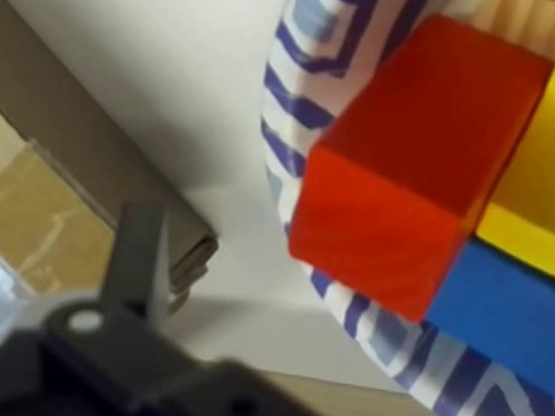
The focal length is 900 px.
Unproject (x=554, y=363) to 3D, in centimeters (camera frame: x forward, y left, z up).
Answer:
(20.1, -5.9, -3.3)

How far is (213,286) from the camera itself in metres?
0.32

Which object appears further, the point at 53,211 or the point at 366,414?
the point at 366,414

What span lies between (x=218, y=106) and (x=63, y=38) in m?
0.06

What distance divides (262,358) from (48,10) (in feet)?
0.46

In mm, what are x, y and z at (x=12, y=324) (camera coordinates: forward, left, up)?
(283, 83, -36)

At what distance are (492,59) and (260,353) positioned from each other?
16.3 centimetres

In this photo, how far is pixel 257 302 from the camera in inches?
12.09

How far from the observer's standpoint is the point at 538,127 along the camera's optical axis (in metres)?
0.19

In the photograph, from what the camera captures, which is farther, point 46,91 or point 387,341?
point 46,91

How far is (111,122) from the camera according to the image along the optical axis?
0.964 ft

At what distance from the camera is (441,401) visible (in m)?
0.23

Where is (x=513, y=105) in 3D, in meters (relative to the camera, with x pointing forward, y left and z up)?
(0.181, -0.047, 0.021)

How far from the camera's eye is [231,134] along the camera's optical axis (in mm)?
271

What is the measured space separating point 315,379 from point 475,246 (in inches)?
5.25

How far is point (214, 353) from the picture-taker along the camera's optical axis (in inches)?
13.23

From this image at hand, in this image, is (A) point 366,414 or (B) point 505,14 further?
(A) point 366,414

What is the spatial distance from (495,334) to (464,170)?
0.06 metres

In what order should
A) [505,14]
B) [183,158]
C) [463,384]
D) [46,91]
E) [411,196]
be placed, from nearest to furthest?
[411,196] → [505,14] → [463,384] → [46,91] → [183,158]

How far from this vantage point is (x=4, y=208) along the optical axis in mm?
244

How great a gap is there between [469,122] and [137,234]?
71 mm

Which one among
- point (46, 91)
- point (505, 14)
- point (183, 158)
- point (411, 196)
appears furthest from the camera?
point (183, 158)

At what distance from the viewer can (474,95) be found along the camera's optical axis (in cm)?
18.1
